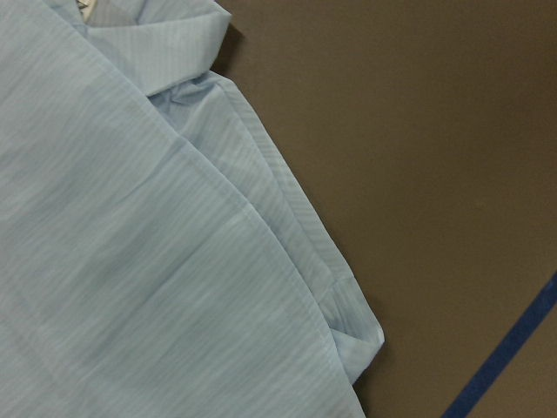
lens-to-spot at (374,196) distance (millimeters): 241
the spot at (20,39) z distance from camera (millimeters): 291
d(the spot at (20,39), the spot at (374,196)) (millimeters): 276
